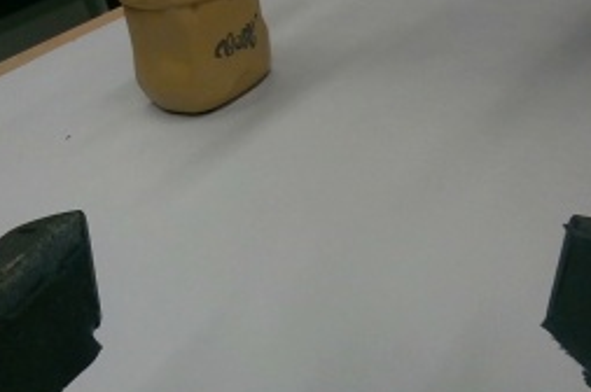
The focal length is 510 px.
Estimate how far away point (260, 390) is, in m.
0.160
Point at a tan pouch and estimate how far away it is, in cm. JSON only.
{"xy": [199, 38], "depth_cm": 26.9}
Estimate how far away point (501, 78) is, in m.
0.284
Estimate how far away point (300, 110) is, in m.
0.288
